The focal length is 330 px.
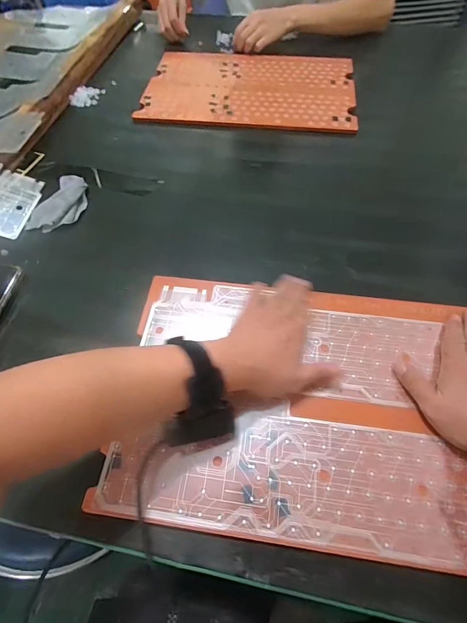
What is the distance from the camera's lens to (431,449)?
34.0 centimetres

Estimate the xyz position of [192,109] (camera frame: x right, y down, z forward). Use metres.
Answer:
(-0.081, -0.402, 0.658)

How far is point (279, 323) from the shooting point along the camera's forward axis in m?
0.37

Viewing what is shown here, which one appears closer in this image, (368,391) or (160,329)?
(368,391)

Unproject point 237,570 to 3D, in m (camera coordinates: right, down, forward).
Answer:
(0.003, 0.235, 0.300)

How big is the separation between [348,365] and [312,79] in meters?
0.64

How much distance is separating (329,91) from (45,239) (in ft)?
2.02

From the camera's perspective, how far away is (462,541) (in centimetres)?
30.0

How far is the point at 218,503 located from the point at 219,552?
4.1 centimetres

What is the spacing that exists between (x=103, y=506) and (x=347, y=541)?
0.23m

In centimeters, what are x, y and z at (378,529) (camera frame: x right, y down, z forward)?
(13.4, 20.1, 30.5)

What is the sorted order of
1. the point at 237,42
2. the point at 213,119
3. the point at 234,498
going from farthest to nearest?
the point at 237,42, the point at 213,119, the point at 234,498

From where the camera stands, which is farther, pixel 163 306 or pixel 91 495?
pixel 163 306

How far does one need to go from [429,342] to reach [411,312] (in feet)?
0.14

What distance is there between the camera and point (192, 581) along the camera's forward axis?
0.39 m

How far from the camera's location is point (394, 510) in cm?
31.3

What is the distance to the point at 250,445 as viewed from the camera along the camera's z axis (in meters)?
0.34

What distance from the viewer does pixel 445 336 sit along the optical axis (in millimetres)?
394

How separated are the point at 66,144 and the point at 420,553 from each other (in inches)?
31.21

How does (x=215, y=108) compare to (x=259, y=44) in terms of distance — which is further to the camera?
(x=259, y=44)

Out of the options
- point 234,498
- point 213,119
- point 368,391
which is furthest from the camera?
point 213,119

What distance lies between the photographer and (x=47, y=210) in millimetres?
529

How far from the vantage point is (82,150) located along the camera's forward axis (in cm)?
61.1
